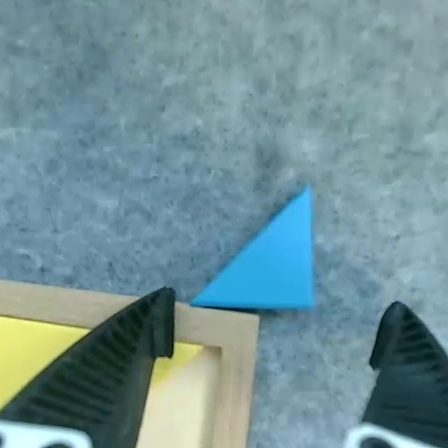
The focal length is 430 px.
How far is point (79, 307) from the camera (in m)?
0.127
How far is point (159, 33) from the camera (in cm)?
13.8
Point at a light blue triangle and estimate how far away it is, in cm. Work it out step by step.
Location: (268, 276)
Opposite edges: (248, 244), (310, 306)
Size in the image = sqrt((310 - 248)**2 + (306 - 244)**2) = 88 px
Physical size ~ 2.3 cm
Distance = focal length * physical size / size in the image = 430 * 2.3 / 88 = 11.2 cm
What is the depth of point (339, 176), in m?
0.128
